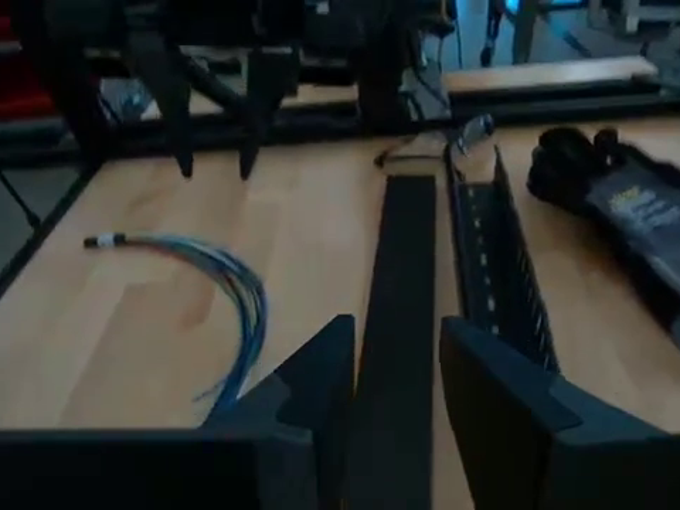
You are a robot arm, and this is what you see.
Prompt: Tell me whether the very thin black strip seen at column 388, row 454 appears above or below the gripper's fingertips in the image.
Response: Below.

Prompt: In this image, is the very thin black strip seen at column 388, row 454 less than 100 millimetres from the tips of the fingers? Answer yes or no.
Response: No.

